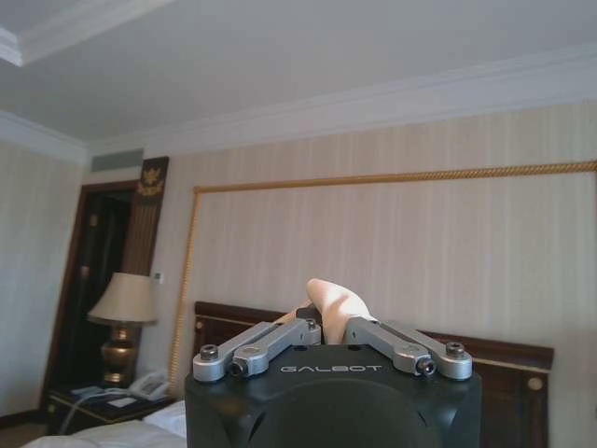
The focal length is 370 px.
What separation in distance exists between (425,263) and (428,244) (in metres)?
0.100

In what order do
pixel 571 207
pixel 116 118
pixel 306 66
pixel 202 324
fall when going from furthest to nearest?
pixel 116 118, pixel 202 324, pixel 306 66, pixel 571 207

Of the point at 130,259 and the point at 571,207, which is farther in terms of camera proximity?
the point at 130,259

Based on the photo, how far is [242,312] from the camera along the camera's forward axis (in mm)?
2239

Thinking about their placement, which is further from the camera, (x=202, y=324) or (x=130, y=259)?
(x=130, y=259)

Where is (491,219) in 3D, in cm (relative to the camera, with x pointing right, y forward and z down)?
(90.2, 173.2, -4.4)

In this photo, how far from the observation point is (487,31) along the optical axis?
63.70 inches

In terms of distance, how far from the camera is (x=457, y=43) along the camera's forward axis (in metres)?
1.710

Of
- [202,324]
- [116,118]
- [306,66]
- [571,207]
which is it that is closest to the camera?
[571,207]

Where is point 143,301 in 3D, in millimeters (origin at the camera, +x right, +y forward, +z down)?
(-1051, 2448, 487)

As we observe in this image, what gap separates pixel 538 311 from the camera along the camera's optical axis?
1.569 meters

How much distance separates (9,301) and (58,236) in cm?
64.5

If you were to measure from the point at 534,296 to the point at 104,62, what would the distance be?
8.331 ft

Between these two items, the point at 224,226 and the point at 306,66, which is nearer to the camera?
the point at 306,66

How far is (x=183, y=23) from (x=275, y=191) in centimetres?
105.2

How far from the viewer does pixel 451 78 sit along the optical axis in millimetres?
1935

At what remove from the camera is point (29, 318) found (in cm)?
312.2

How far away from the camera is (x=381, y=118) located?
2.103 meters

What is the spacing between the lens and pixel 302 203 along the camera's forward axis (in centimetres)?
225.5

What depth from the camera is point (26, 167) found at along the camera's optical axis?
311.9 centimetres

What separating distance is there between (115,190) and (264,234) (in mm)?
1715

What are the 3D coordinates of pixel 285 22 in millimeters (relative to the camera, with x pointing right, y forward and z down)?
(-66, 1668, -941)

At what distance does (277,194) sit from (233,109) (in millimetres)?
730
